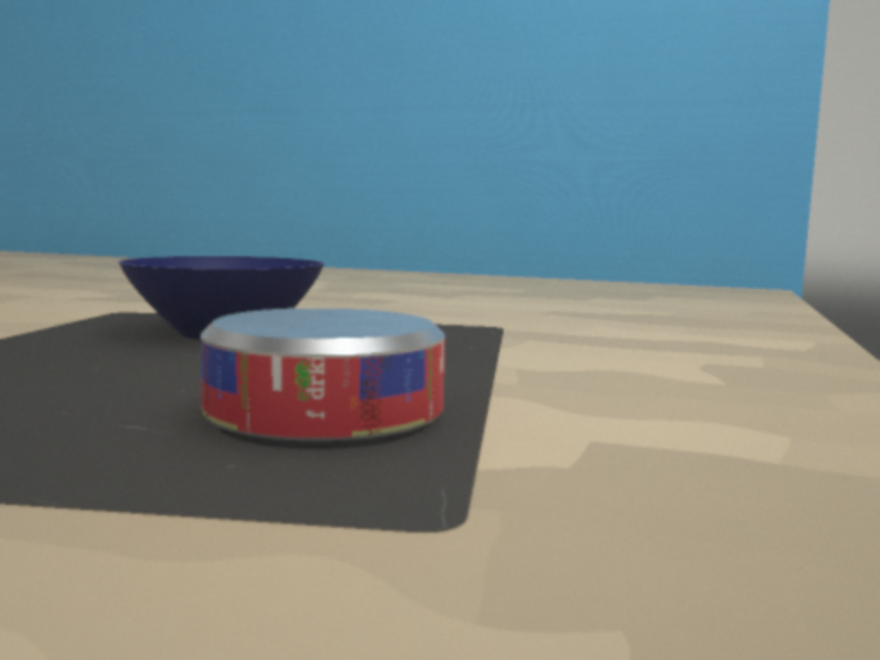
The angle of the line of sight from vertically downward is 81 degrees.
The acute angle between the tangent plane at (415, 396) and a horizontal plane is 90 degrees.
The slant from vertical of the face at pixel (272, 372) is 0 degrees.
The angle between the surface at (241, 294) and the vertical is 35 degrees.
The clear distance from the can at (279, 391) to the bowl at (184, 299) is 4.0 inches.
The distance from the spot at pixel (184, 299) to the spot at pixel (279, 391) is 7.8 inches.
